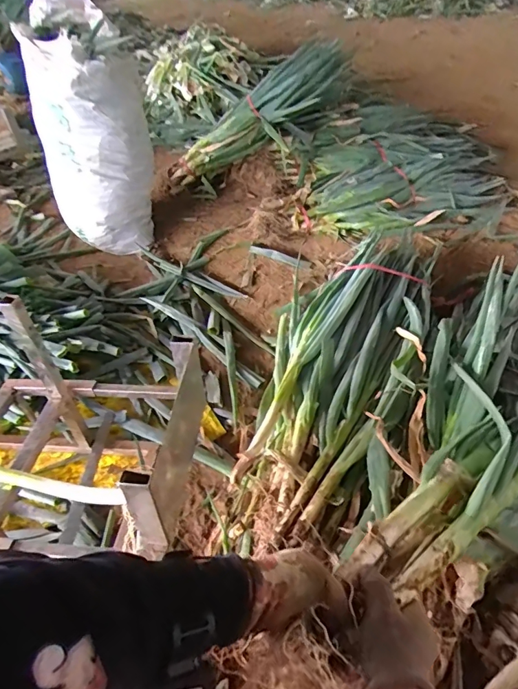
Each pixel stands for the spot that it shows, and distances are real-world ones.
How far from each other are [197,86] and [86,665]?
8.898 ft

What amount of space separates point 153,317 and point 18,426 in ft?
1.532

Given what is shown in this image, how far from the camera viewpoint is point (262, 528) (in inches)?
30.99

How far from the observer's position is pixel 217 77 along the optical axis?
8.228 ft

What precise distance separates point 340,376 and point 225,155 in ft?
4.415

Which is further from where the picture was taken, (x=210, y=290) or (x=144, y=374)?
(x=210, y=290)

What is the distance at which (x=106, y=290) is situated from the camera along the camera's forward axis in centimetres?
144.0

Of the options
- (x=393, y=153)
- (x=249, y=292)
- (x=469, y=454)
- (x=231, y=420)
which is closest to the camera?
(x=469, y=454)

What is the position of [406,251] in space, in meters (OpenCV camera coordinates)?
(0.471, -0.299, 1.392)

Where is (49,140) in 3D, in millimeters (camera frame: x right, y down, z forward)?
(-696, -678, 1448)

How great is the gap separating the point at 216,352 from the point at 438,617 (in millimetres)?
773

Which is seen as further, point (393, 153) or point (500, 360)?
point (393, 153)

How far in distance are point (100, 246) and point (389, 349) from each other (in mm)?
1081

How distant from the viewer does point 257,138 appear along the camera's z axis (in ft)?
6.154

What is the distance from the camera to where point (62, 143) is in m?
1.466

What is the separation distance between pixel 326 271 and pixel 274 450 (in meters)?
0.723

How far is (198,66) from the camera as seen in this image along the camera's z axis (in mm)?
2463

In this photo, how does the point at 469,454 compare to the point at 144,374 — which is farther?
the point at 144,374

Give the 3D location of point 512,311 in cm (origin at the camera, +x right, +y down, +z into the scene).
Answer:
(66.5, -8.7, 114.7)

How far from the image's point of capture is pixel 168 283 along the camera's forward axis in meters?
1.452

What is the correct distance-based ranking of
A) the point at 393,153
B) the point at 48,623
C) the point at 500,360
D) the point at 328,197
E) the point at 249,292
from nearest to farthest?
the point at 48,623 < the point at 500,360 < the point at 249,292 < the point at 328,197 < the point at 393,153

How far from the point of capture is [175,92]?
2515 millimetres

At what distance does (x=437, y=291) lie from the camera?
4.154 ft
